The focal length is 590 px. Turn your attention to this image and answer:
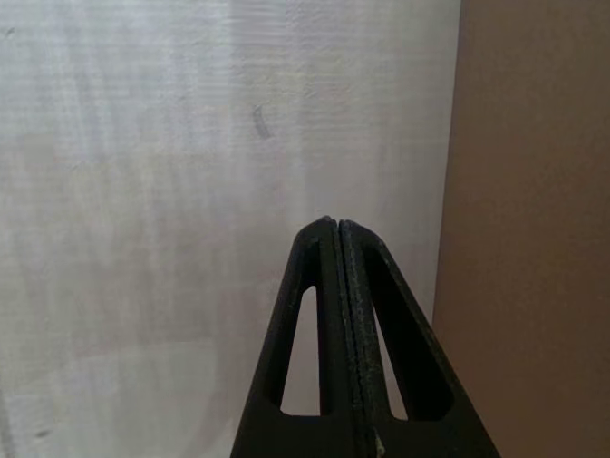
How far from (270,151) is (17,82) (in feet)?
0.24

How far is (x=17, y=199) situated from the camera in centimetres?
17.5

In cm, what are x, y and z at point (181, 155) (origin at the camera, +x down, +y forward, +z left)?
(-2.2, 17.9, 3.7)

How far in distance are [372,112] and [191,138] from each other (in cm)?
5.7

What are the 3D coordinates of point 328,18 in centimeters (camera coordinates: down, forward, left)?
(-6.1, 17.6, -0.7)

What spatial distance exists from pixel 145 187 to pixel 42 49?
4.7 centimetres

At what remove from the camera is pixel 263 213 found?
0.19m

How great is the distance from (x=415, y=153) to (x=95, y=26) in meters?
0.10

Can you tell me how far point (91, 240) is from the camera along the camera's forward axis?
0.18 meters

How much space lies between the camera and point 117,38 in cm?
16.5

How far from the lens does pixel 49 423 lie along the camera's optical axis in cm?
20.6

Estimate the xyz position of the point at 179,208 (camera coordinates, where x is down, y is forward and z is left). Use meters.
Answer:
(-0.006, 0.185, 0.040)

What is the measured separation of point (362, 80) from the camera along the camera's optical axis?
0.18 metres

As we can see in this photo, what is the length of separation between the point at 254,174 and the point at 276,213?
15mm

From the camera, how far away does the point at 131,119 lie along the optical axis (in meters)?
0.17

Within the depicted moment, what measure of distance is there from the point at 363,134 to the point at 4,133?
0.351ft

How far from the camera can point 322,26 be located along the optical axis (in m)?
0.18

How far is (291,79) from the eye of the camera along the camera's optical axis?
0.18 metres
